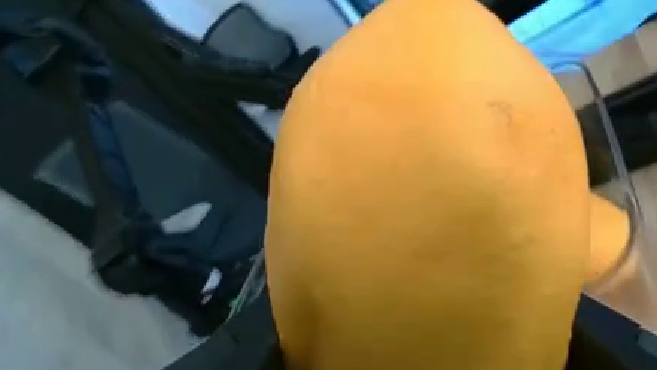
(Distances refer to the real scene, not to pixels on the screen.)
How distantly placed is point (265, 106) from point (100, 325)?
5.965 ft

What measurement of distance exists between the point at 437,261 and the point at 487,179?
13 mm

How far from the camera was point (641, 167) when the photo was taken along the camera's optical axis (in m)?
0.306

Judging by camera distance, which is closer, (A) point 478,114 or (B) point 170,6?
(A) point 478,114

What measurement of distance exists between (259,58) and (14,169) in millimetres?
1893

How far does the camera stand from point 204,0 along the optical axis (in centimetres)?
329.2

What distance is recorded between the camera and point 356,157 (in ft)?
0.211

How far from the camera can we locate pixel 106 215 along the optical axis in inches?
22.05

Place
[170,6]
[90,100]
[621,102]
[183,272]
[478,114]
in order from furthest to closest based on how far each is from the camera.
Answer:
[170,6]
[90,100]
[183,272]
[621,102]
[478,114]

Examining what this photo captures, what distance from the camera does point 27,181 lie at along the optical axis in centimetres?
176.3

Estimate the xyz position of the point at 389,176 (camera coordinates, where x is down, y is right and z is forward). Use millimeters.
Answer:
(-1, 8, 62)

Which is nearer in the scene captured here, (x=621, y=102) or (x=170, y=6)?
(x=621, y=102)

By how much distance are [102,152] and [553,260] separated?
60.7 centimetres

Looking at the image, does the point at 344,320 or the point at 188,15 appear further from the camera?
the point at 188,15

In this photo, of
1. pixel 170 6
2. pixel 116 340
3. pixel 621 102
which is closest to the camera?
pixel 621 102

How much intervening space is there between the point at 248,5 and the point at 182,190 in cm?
192.2

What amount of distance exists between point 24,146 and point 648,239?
191.4 centimetres

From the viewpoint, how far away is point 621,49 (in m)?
0.406

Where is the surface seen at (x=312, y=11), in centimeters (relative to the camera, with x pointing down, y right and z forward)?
(-109.8, -9.2, 315.5)

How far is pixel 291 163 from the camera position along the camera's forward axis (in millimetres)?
70

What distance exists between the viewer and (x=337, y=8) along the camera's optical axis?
10.101ft

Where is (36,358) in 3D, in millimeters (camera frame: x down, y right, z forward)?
(587, -975, 1704)

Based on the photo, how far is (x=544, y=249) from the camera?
61 mm
